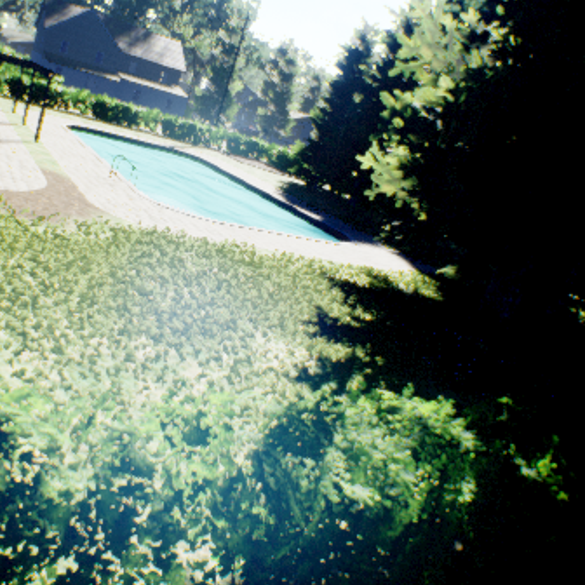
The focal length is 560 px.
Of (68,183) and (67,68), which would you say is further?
(67,68)

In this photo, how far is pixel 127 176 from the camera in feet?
121

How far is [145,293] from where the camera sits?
35.3ft

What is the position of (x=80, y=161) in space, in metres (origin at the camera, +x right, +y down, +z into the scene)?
(-8.96, -5.56, 22.14)

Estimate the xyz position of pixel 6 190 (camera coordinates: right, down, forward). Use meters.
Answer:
(-7.97, -2.81, 14.35)

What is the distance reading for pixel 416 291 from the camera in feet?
62.9

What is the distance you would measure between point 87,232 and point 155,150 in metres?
25.8

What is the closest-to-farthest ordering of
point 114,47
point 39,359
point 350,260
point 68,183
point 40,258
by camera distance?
point 39,359 < point 40,258 < point 68,183 < point 350,260 < point 114,47

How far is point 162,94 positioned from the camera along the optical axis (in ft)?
242

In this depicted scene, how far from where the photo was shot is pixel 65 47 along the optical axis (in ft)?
226

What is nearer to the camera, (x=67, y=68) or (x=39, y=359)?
(x=39, y=359)

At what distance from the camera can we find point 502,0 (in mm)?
16007

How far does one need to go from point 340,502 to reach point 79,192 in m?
15.0

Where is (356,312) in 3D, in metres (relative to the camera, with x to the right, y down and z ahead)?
(1.49, 0.42, 14.29)

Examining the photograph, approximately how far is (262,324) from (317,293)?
3.70 meters

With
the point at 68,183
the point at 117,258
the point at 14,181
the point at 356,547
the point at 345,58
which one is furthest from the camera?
the point at 345,58

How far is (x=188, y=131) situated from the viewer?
4573 cm

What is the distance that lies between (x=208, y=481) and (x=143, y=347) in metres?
5.53

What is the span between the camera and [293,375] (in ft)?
32.3

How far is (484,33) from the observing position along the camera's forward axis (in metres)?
15.7

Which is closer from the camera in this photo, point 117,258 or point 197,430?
point 197,430

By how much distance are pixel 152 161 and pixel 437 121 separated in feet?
87.4

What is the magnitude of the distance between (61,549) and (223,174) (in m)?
33.1
